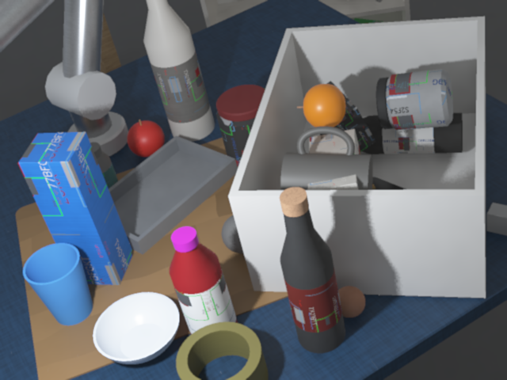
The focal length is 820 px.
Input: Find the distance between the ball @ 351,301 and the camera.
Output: 1.01 m
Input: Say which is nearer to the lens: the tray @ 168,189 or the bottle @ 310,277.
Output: The bottle
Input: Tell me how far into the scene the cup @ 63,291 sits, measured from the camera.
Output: 1.07 m
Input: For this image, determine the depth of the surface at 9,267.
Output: 1.24 m
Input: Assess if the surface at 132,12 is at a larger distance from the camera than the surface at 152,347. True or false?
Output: True
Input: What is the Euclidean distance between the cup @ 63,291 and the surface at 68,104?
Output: 0.40 m
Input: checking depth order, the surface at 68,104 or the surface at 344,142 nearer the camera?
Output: The surface at 344,142
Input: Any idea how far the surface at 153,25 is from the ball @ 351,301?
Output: 0.55 m
